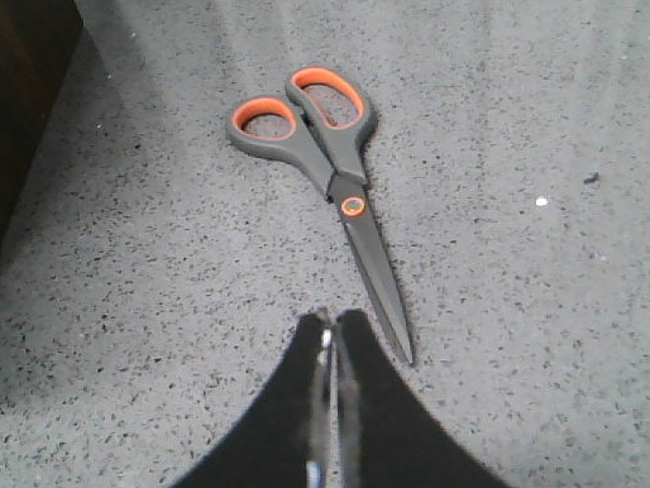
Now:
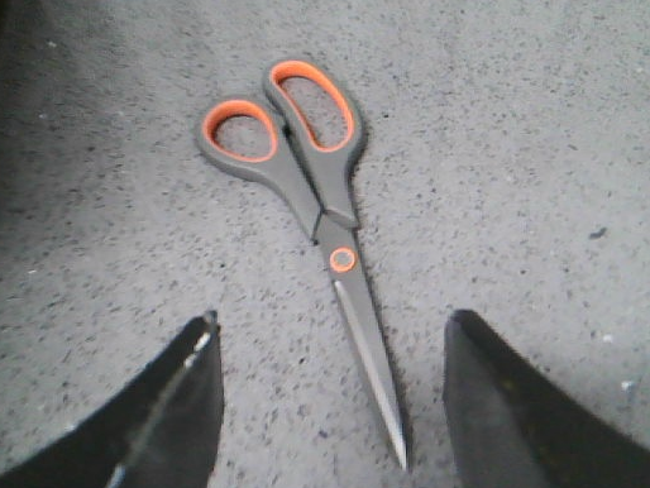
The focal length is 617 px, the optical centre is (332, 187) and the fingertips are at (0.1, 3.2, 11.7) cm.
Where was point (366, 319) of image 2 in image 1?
[375, 252]
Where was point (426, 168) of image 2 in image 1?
[431, 141]
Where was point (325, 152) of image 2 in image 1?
[338, 129]
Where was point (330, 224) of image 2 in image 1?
[342, 182]
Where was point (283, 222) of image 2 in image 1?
[301, 188]
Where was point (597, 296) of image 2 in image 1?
[593, 226]
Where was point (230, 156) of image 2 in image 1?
[255, 137]
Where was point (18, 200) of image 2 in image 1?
[73, 186]
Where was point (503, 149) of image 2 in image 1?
[501, 123]
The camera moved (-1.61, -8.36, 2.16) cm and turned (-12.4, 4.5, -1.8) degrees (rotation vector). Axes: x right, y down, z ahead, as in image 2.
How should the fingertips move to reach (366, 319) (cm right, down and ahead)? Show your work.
Match in image 1: (375, 252)
Lens distortion: small
Without the rotation = (375, 252) rotated by (12.4, -4.5, 1.8) degrees = (326, 118)
Shift in y = 118 - 319 = -201 px
Pixels from centre = 118 - 187 = -69 px
Depth = (focal length × move down - pixels from centre × move ahead) / shift = (617 × (-8.36) - (-69) × 2.16) / (-201) = (-5158.12 - (-149.04)) / (-201) = -5009.08 / (-201) = 24.9 cm
Right of the camera = (x - centre x) × depth / focal length = (366 - 332) × 24.9 / 617 = 1.4 cm
Down from the camera = (y - centre y) × depth / focal length = (319 - 187) × 24.9 / 617 = 5.3 cm
From the fingertips = (right, down, depth) - fingertips = (1.4, 5.3, 24.9) - (0.1, 3.2, 11.7) = (1.3, 2.1, 13.2) cm
Between the fingers? no
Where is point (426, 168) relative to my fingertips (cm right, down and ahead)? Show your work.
Match in image 1: (431, 141)
Lens distortion: small
Without the rotation = (431, 141) rotated by (12.4, -4.5, 1.8) degrees = (388, 6)
Shift in y = 6 - 168 = -162 px
Pixels from centre = 6 - 187 = -181 px
Depth = (focal length × move down - pixels from centre × move ahead) / shift = (617 × (-8.36) - (-181) × 2.16) / (-162) = (-5158.12 - (-390.96)) / (-162) = -4767.16 / (-162) = 29.4 cm
Right of the camera = (x - centre x) × depth / focal length = (426 - 332) × 29.4 / 617 = 4.5 cm
Down from the camera = (y - centre y) × depth / focal length = (168 - 187) × 29.4 / 617 = -0.9 cm
From the fingertips = (right, down, depth) - fingertips = (4.5, -0.9, 29.4) - (0.1, 3.2, 11.7) = (4.4, -4.1, 17.7) cm
Between the fingers? no
